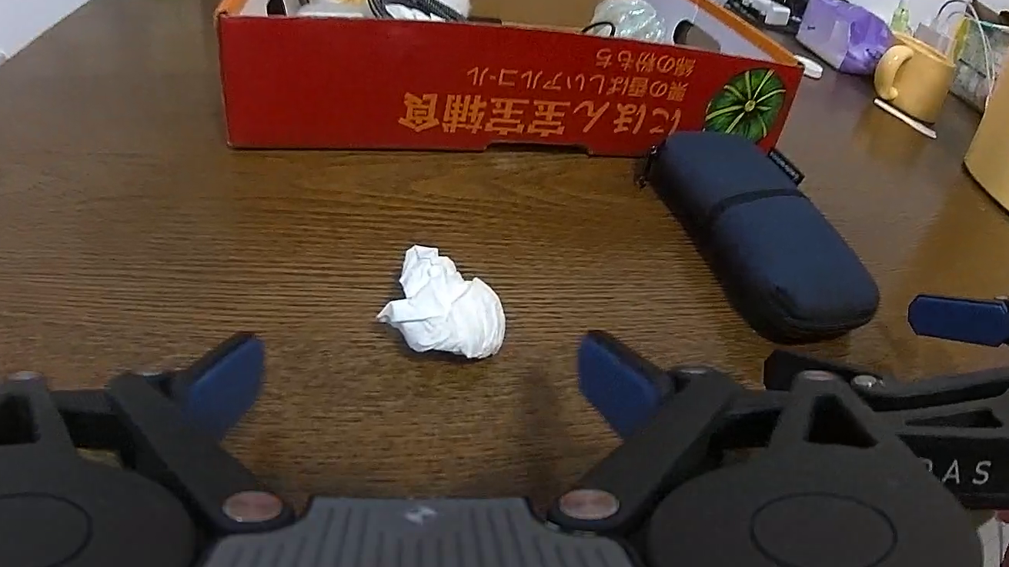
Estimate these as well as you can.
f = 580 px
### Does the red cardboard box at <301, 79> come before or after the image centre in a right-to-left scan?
after

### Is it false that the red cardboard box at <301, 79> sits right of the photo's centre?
yes

